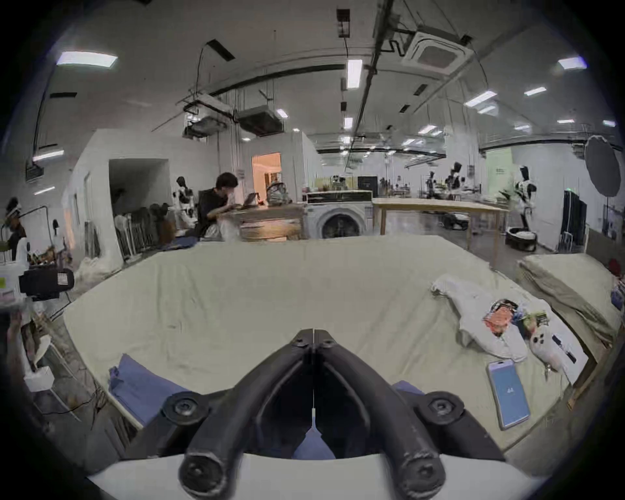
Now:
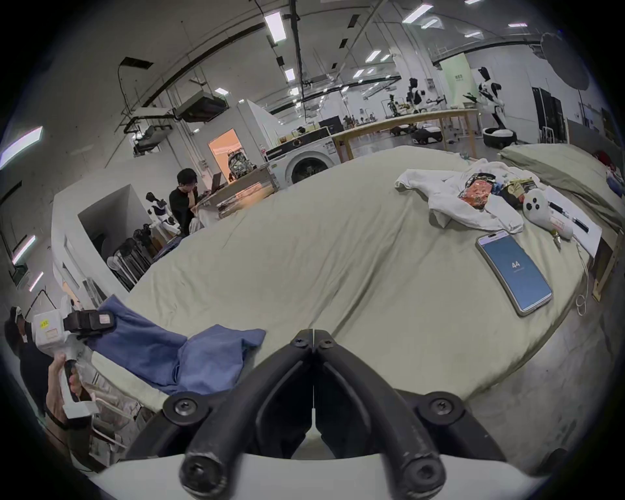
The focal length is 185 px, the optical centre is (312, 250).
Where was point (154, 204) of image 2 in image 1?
[182, 190]
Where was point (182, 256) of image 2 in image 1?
[196, 264]
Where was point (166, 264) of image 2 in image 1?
[176, 263]
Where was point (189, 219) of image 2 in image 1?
[210, 222]
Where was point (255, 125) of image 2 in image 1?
[300, 158]
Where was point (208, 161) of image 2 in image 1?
[246, 173]
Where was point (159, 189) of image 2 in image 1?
[192, 179]
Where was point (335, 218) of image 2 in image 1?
[371, 304]
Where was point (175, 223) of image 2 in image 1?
[193, 216]
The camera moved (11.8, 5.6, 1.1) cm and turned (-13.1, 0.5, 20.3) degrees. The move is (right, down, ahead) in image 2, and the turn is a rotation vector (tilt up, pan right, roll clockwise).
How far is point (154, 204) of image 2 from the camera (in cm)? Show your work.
Match in image 1: (182, 190)
Lens distortion: too large to triangulate
Depth by eye ≈ 293.2 cm
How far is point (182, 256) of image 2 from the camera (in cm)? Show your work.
Match in image 1: (196, 264)
Lens distortion: too large to triangulate
Depth by eye ≈ 83.8 cm
